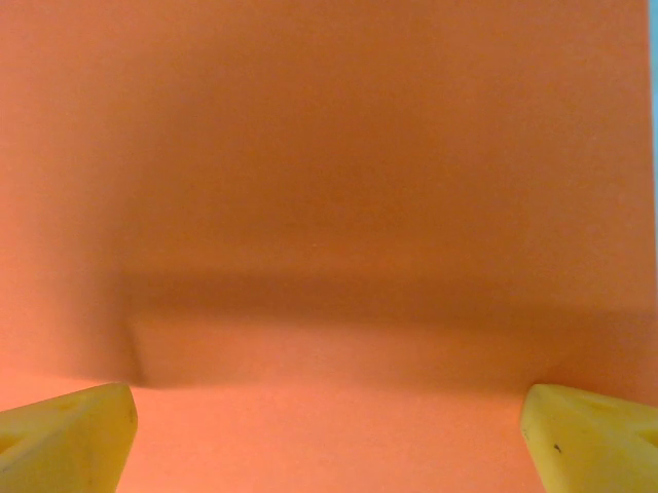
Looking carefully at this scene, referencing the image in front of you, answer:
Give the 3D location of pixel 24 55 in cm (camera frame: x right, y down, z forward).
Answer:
(-5.9, -3.8, 7.7)

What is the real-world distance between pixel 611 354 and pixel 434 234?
4.8cm

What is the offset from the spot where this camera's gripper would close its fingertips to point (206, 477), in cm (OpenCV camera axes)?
(-3.3, 2.5, 1.3)

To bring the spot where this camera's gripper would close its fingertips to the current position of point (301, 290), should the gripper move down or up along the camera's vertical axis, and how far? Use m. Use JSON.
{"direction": "up", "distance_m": 0.027}

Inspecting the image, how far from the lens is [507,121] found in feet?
0.235

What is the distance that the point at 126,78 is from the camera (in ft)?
0.243

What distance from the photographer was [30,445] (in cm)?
6.4

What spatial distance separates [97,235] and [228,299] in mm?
31

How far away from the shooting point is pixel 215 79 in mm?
72

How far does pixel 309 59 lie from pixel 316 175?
0.067 ft

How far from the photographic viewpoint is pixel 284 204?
7.9 centimetres

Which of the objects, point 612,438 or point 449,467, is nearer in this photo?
point 612,438

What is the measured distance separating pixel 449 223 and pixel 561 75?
0.032 m

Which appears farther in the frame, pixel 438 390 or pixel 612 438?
pixel 438 390

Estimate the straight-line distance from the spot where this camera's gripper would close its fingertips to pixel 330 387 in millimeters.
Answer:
4

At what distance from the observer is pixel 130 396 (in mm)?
91

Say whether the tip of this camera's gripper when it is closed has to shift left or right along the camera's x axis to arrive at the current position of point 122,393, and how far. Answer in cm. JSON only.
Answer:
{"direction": "left", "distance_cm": 4.6}

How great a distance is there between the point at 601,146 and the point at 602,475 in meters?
0.058

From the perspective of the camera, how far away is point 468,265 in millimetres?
83

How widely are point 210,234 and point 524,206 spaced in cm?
6.2

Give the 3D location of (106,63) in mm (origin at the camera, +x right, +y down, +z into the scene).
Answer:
(-41, -35, 74)

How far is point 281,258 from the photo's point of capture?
8.3 cm

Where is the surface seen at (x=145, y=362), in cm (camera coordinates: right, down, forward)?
(-4.3, 2.6, 9.5)

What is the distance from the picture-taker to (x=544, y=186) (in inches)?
2.95
